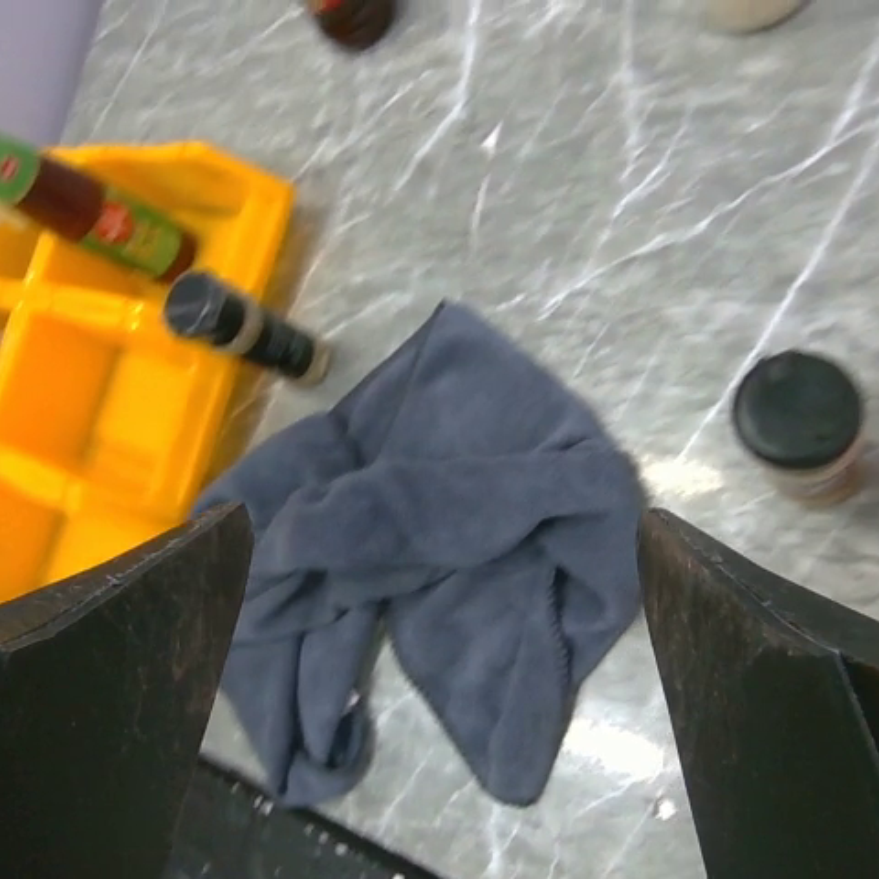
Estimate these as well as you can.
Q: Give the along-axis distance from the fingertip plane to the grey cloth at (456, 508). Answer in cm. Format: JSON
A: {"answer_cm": 13.1}
